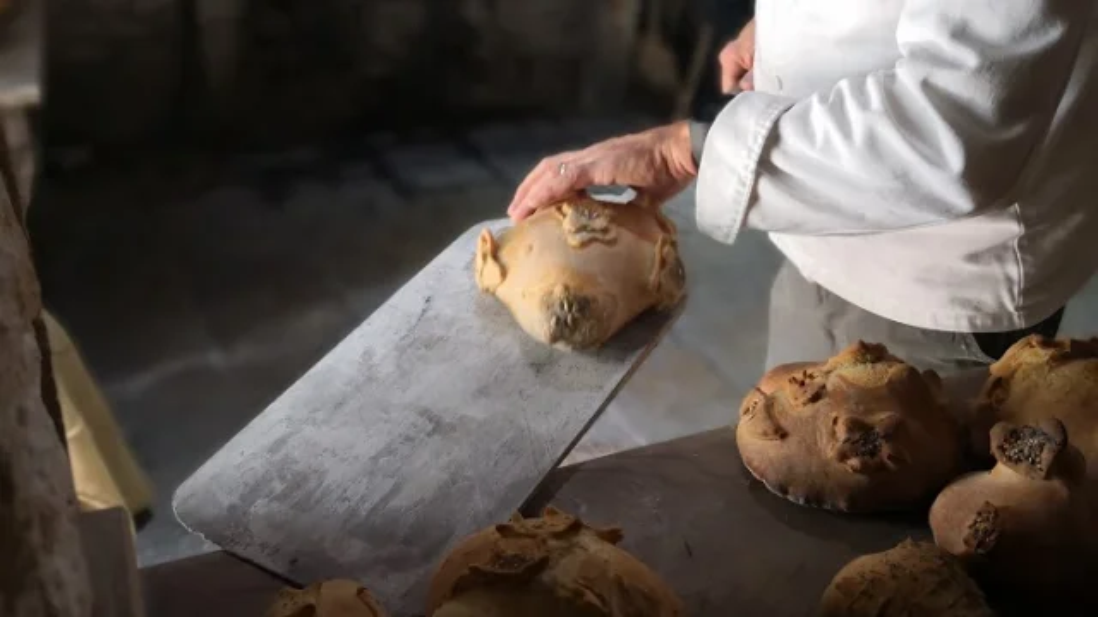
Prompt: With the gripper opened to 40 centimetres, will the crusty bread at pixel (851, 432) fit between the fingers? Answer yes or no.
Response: yes

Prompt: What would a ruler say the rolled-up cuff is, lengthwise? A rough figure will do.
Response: 14 centimetres

